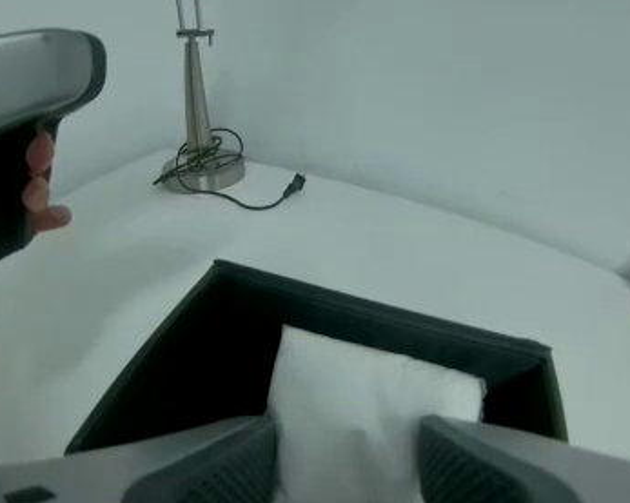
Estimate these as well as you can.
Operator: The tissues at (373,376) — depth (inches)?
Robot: 4.3
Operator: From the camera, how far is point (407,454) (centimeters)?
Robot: 9.2
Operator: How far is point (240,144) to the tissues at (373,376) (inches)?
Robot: 23.1
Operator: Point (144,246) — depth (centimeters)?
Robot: 33.7
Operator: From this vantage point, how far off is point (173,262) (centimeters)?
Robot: 31.2
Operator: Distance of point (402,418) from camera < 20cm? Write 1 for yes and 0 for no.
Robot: 1
